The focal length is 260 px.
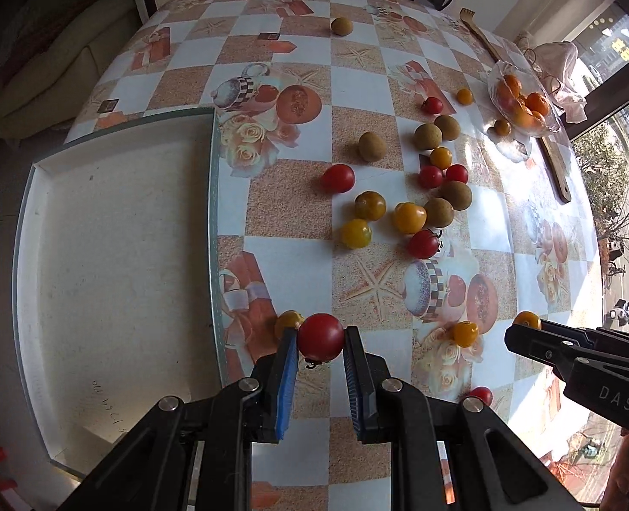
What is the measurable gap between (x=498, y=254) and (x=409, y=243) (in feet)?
0.35

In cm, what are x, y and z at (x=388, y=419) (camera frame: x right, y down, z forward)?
(2.2, 4.8, 6.5)

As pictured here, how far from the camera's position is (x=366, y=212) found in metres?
0.18

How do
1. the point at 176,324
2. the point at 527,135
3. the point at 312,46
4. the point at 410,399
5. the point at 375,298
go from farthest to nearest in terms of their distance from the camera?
1. the point at 527,135
2. the point at 312,46
3. the point at 375,298
4. the point at 176,324
5. the point at 410,399

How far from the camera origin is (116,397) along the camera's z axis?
142mm

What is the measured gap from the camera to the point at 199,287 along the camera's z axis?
0.17m

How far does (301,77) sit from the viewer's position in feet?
0.74

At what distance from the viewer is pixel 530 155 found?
0.25 m

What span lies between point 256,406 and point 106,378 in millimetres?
172

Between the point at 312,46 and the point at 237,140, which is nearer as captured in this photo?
the point at 237,140

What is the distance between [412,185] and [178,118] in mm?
201

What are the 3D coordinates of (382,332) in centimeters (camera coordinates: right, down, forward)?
(5.0, 5.6, 18.4)

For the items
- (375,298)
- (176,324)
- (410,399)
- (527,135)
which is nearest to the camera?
(410,399)

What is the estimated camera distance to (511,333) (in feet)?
0.43

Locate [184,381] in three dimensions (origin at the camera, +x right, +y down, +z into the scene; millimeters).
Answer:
(-93, 88, 156)

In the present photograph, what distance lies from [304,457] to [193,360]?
0.364 ft

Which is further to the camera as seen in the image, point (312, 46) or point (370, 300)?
point (312, 46)

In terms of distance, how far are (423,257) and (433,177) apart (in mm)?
70

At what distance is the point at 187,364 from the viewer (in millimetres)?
160

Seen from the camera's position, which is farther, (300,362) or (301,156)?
(301,156)

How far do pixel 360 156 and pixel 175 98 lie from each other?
0.19 metres

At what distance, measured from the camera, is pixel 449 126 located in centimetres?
21.0

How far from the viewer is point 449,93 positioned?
0.25m
